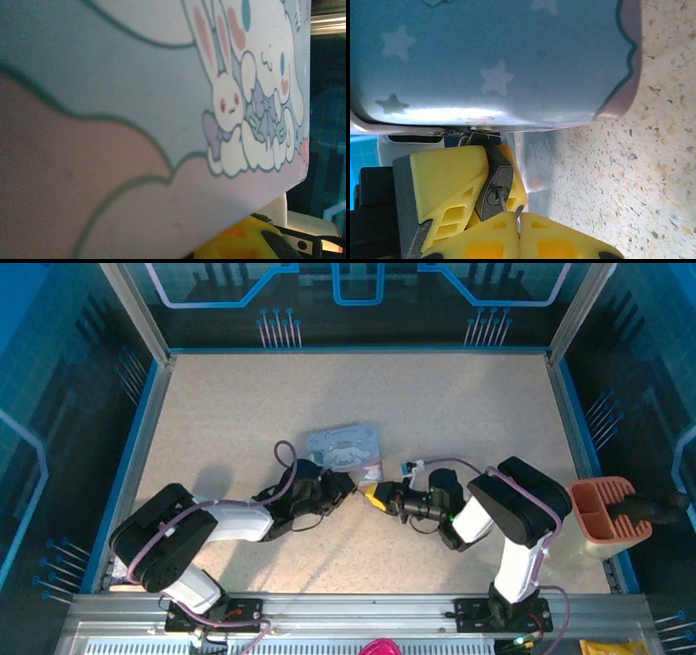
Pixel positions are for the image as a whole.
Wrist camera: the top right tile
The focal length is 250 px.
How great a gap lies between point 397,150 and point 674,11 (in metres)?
0.186

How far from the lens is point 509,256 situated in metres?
0.061

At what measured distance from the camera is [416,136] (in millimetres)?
183

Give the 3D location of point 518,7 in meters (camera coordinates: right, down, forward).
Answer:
(-0.001, -0.028, 0.056)

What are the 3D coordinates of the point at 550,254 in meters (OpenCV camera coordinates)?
(0.008, 0.036, 0.072)

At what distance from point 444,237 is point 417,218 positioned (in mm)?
18

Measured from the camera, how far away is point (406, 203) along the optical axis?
119mm

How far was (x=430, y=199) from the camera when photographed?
10.8 centimetres

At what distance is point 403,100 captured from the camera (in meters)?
0.061

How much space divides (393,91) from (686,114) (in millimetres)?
95

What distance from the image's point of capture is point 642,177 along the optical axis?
118 millimetres

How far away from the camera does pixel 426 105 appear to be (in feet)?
0.205

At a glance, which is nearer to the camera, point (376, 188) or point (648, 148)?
point (648, 148)

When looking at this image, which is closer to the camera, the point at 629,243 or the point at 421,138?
the point at 629,243

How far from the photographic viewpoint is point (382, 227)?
5.59 inches

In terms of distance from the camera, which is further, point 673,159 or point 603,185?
point 603,185

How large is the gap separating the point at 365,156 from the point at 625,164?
0.717 m
